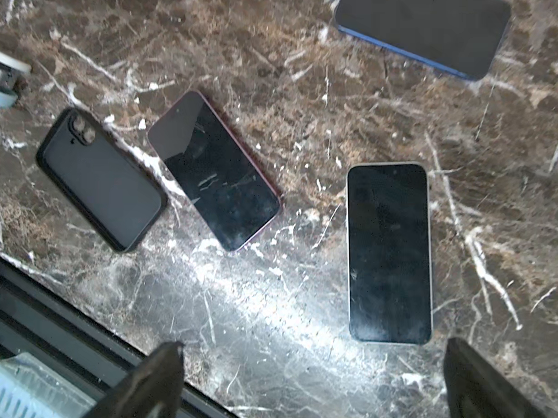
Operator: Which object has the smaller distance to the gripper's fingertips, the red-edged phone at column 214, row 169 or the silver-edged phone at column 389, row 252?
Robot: The silver-edged phone.
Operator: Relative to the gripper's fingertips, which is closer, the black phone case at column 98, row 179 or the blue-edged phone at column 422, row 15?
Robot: The blue-edged phone.
